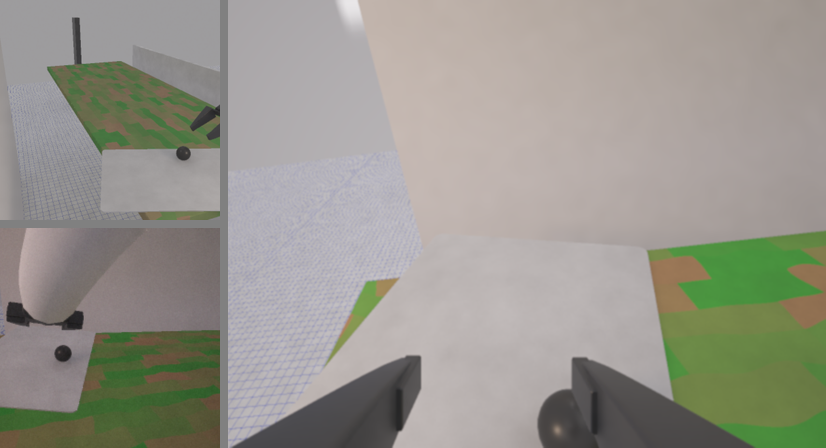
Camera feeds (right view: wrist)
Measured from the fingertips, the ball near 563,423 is 71 millimetres away.
